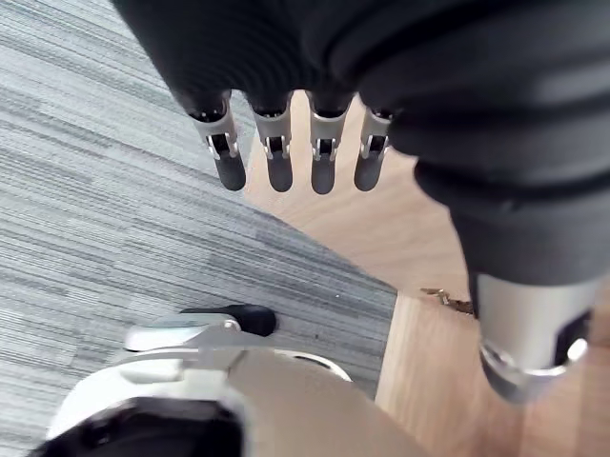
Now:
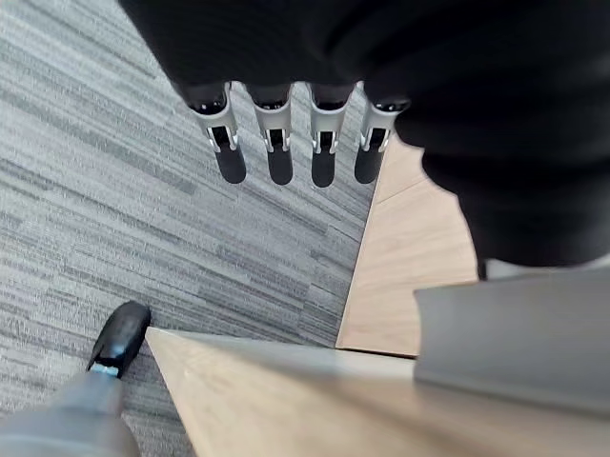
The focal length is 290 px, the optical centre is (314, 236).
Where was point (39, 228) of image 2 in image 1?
[107, 184]
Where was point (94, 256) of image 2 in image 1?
[159, 207]
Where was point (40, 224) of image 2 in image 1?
[108, 181]
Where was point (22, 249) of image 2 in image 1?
[97, 206]
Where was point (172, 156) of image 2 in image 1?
hidden
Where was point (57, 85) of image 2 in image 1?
[97, 40]
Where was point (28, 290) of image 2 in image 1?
[108, 242]
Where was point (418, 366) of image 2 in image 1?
moved
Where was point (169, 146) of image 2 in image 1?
hidden
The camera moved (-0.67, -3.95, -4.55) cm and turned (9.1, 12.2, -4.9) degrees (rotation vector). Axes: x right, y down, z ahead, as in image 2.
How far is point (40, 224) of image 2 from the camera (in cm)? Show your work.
Match in image 1: (108, 181)
Lens distortion: small
Corrected for the turn = (108, 181) rotated by (-9.1, -12.2, 4.9) degrees = (9, 198)
Disparity in x = 9 - 40 = -31 px
Pixels from centre = 9 - 314 = -305 px
Depth = (focal length * move right - pixels from centre * move ahead) / disparity = (290 * (-0.67) - (-305) * (-4.55)) / (-31) = (-194.3 - 1387.75) / (-31) = -1582.05 / (-31) = 51.0 cm
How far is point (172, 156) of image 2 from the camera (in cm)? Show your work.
Match in image 1: hidden, so can't triangulate
Depth by eye ≈ 66.7 cm
